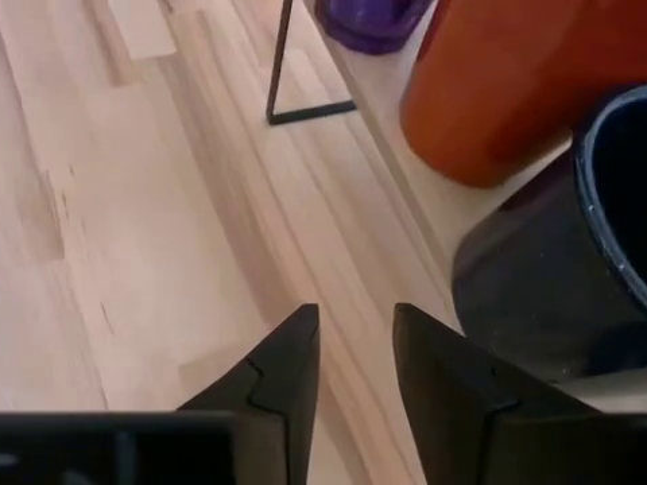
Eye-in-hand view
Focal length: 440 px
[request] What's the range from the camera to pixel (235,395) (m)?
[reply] approximately 0.061 metres
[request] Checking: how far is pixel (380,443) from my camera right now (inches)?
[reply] approximately 12.1 inches
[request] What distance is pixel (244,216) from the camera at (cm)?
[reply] approximately 35.5 centimetres
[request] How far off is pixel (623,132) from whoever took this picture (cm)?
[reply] approximately 15.3 centimetres
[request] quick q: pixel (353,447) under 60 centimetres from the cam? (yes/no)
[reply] yes
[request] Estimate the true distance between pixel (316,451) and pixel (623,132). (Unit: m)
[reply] approximately 0.256 metres
